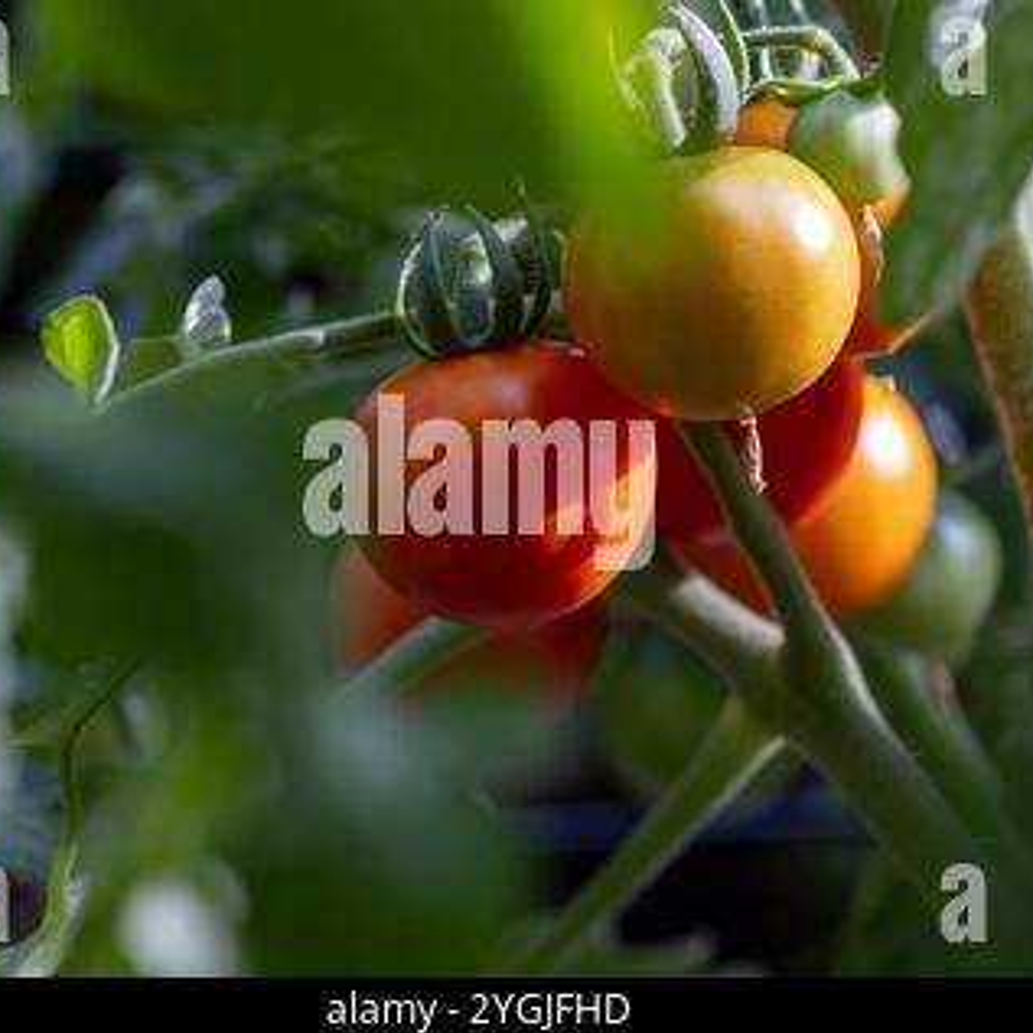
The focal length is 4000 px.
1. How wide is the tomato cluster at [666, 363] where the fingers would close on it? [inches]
3.0 in
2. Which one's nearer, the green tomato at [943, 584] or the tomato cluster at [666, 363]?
The tomato cluster
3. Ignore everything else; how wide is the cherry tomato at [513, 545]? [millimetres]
33 mm
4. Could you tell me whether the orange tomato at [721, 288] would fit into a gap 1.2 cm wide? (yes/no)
No
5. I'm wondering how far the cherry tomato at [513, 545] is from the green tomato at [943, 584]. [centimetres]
14.9 cm
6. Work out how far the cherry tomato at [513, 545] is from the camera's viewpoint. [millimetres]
421 mm
